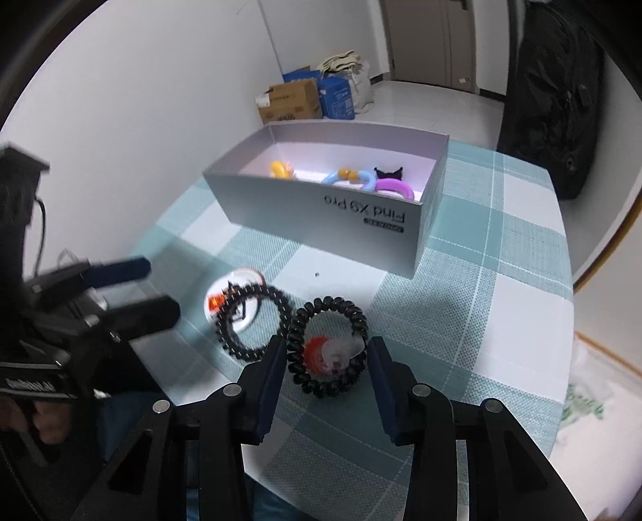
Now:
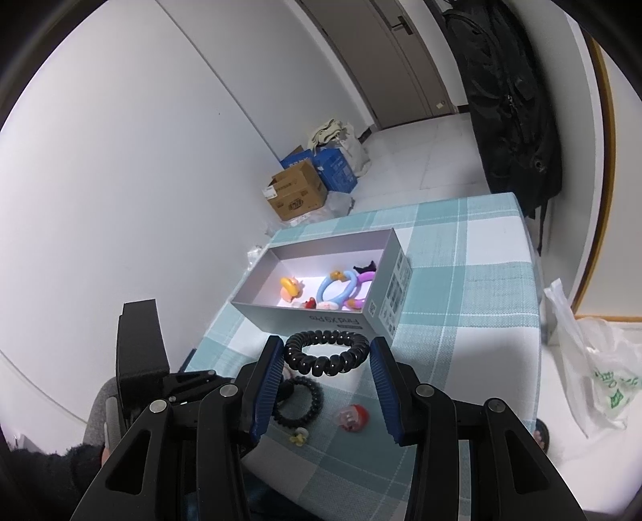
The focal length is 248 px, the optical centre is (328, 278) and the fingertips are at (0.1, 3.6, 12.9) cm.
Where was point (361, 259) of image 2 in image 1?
[386, 162]
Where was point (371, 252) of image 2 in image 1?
[403, 156]
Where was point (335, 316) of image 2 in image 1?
[369, 202]
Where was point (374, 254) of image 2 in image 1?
[407, 159]
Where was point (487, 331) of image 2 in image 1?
[527, 289]
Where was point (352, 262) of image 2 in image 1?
[372, 163]
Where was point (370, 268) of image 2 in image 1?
[394, 175]
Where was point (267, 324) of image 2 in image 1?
[243, 211]
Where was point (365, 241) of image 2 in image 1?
[401, 141]
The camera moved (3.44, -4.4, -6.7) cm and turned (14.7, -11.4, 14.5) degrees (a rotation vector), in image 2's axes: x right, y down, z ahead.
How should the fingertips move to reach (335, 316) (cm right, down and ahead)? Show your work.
Match in image 1: (369, 202)
Lens distortion: small
With the camera's turn undone = (369, 202) rotated by (-14.7, 11.4, -14.5) degrees = (406, 252)
Parallax in x = 406 − 335 = 71 px
Pixels from centre = 406 − 328 = 78 px
Depth = (focal length × move right − pixels from centre × move ahead) / parallax = (248 × 3.44 − 78 × (-6.7)) / 71 = (853.12 − (-522.6)) / 71 = 1375.72 / 71 = 19.4 cm
Right of the camera = (x − centre x) × depth / focal length = (335 − 328) × 19.4 / 248 = 0.5 cm
Down from the camera = (y − centre y) × depth / focal length = (316 − 278) × 19.4 / 248 = 3.0 cm
Offset = (right, down, depth) − fingertips = (0.5, 3.0, 19.4) − (0.1, 3.6, 12.9) = (0.4, -0.6, 6.5) cm
Between the fingers? no
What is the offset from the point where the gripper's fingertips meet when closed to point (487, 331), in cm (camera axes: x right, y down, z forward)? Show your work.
Match in image 1: (527, 289)
Lens distortion: too large to triangulate
Depth ≈ 16.7 cm
Right of the camera ≈ 12.8 cm
Down from the camera ≈ 4.3 cm
Offset = (right, down, depth) − fingertips = (12.8, 4.3, 16.7) − (0.1, 3.6, 12.9) = (12.7, 0.7, 3.8) cm
Between the fingers? no
